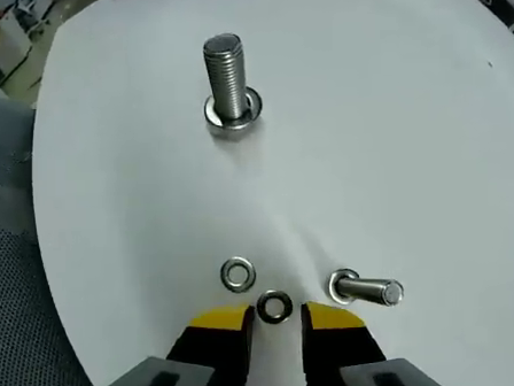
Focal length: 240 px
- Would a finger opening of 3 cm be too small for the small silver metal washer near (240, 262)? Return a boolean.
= False
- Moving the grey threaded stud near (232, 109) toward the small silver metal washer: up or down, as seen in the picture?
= down
